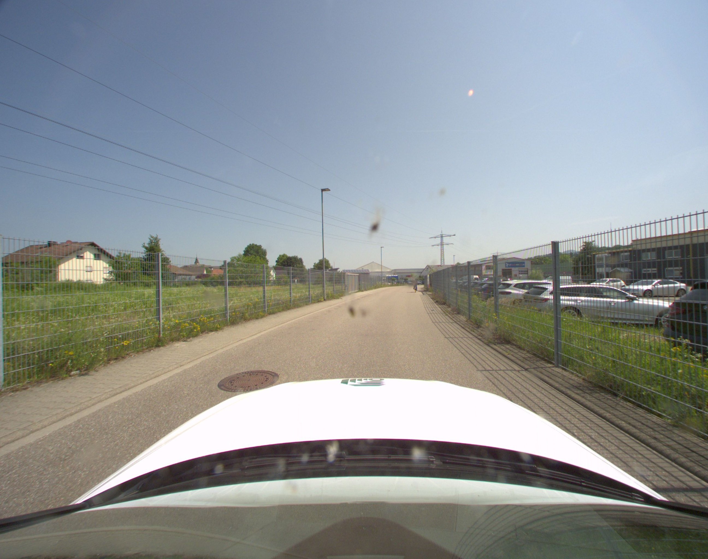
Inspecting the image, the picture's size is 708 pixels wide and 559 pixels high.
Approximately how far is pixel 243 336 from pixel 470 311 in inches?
290

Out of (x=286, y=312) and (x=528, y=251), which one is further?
(x=286, y=312)

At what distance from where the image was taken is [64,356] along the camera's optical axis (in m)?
4.33

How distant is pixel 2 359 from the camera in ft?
13.5

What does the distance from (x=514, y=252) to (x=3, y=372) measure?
883cm

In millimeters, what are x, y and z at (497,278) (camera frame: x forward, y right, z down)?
(6776, 3553, 20)

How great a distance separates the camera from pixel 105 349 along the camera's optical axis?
4.26m

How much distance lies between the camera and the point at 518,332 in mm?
5830

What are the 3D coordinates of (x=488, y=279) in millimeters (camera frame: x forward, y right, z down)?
(7415, 3622, 41)

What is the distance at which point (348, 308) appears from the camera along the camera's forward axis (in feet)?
45.2

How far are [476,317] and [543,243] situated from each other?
13.9ft

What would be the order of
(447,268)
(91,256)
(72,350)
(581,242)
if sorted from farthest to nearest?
(91,256)
(447,268)
(72,350)
(581,242)

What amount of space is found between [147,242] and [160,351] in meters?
58.2

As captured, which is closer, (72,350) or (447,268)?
(72,350)

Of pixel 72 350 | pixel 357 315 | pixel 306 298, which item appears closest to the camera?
pixel 72 350

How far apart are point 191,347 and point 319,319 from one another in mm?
4745

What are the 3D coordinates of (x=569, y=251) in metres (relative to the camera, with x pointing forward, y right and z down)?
(4.06, 3.23, -0.40)

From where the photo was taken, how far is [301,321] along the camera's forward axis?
9.59 meters

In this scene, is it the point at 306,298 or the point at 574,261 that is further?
the point at 306,298

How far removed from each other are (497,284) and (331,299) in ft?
43.5

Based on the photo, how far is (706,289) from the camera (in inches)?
93.0

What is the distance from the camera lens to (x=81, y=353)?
13.8ft

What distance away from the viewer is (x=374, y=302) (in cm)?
1731
